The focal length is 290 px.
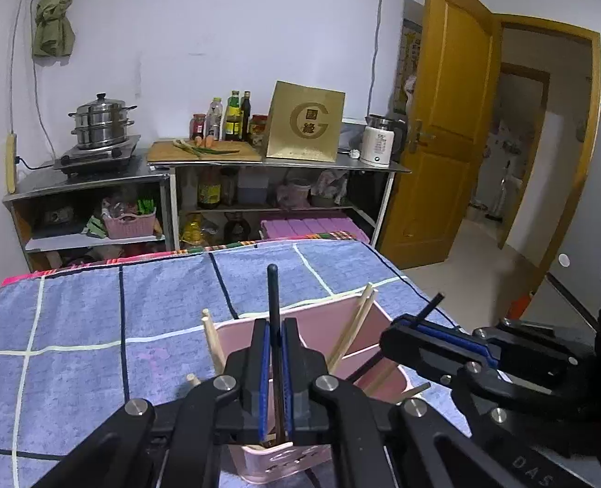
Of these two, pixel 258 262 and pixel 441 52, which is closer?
pixel 258 262

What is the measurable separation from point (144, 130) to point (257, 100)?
605mm

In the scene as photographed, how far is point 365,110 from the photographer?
1.594 meters

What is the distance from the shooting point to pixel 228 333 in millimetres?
205

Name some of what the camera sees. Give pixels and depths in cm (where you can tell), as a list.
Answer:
- blue checked cloth (84, 332): 29.6 cm
- small pink basket (128, 222): 97.1 cm
- black chopstick (272, 295)
- pink holder (317, 322): 25.0 cm

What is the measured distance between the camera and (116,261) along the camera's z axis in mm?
422

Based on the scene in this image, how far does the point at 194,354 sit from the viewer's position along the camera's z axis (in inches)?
12.53

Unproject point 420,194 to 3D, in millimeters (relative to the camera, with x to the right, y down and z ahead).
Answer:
(710, -295, 1570)

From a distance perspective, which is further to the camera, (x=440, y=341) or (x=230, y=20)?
(x=230, y=20)

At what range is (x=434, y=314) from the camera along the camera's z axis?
447 mm

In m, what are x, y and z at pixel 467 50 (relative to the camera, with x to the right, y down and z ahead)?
(1.019, -1.146, 1.178)

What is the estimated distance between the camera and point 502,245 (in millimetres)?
2570

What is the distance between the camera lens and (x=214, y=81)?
4.012 feet

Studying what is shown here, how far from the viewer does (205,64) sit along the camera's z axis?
1.158 m

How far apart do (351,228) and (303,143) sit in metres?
0.619

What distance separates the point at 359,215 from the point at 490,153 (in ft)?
8.816

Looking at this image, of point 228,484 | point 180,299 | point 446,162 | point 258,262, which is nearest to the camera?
point 228,484

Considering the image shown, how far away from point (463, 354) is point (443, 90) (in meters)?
1.644
